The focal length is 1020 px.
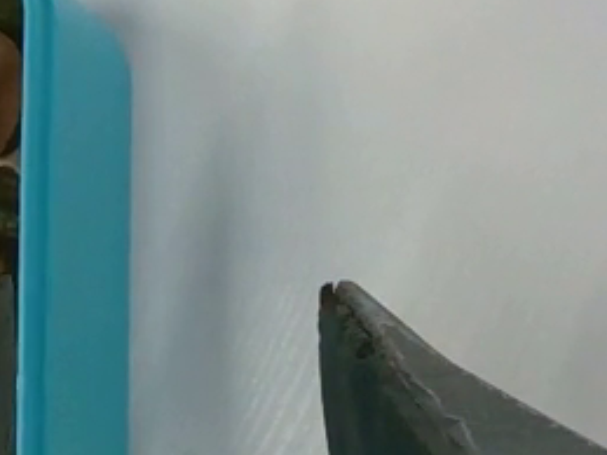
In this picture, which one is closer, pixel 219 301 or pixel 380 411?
pixel 380 411

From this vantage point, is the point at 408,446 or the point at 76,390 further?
the point at 76,390

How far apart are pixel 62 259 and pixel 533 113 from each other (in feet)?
0.374

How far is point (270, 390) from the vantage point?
0.242 metres

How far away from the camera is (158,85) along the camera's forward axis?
25.4 centimetres

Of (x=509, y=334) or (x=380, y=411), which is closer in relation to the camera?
(x=380, y=411)

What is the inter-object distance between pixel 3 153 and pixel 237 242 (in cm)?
6.0

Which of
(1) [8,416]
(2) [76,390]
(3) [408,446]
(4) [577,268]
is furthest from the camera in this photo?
(4) [577,268]

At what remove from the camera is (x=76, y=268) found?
0.212 metres

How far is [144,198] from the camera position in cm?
25.1

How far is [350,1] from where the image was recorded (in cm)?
25.0

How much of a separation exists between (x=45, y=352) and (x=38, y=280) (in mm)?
15

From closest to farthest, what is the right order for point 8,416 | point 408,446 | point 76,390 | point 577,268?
point 408,446, point 8,416, point 76,390, point 577,268

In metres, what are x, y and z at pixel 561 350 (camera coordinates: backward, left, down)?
(-0.235, -0.056, 0.027)

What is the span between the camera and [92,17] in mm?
236

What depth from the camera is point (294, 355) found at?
0.243 metres

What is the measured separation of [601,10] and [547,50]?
0.049 ft

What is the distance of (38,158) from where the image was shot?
19.6cm

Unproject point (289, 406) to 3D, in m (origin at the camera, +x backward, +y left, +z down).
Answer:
(-0.241, 0.004, 0.042)

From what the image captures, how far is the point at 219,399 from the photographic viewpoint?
0.799 ft

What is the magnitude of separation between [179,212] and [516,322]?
0.083 metres

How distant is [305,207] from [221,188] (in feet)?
0.070

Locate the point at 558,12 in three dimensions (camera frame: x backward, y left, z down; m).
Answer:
(-0.243, -0.059, -0.050)
